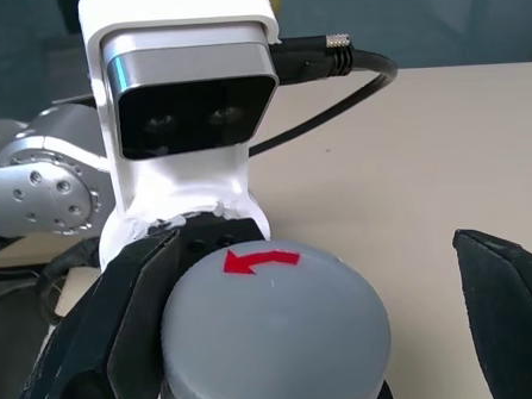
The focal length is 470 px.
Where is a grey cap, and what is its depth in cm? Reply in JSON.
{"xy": [277, 341], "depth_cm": 10.1}
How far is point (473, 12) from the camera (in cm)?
119.9
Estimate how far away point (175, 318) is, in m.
0.104
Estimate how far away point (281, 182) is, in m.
0.470
